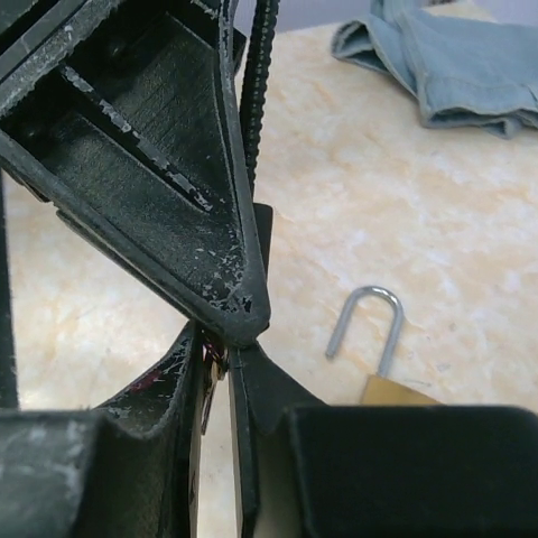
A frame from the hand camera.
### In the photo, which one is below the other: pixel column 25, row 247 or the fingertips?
The fingertips

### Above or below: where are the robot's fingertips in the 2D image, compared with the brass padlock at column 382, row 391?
Above

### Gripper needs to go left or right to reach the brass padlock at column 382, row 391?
Right

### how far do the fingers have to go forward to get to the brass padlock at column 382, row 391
5.3 centimetres

